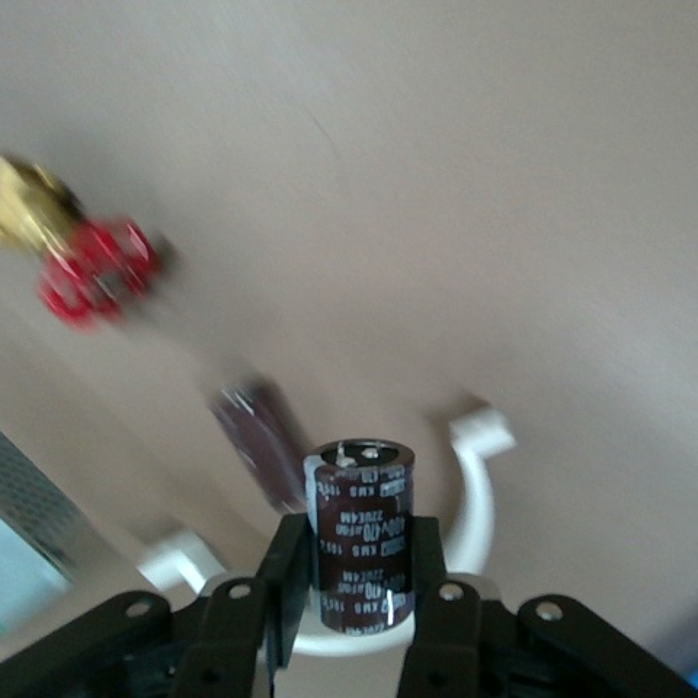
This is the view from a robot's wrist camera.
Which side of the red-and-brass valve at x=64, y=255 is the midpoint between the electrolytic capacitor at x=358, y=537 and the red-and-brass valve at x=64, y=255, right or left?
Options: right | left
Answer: right
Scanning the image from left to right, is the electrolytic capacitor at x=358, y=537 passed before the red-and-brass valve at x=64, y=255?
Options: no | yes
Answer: no
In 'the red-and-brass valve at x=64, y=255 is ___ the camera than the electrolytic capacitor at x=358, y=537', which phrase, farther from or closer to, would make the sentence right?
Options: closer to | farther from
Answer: farther from
